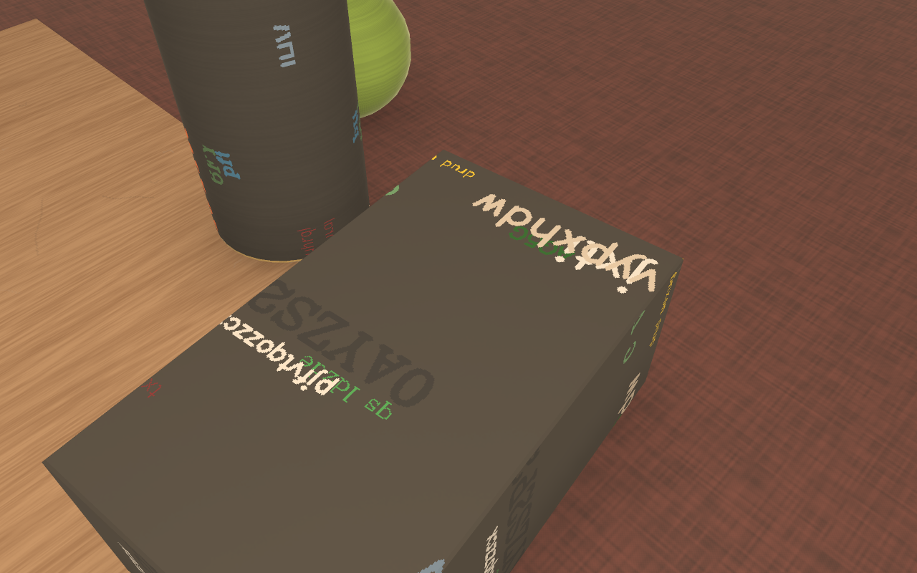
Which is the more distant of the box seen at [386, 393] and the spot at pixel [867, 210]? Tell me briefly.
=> the spot at pixel [867, 210]
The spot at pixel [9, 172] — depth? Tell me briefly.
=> About 342 mm from the camera.
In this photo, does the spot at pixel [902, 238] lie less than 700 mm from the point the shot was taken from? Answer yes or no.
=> Yes.
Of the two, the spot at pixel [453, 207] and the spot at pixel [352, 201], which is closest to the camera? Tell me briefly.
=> Should be the spot at pixel [453, 207].
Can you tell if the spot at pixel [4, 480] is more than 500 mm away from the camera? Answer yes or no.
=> No.
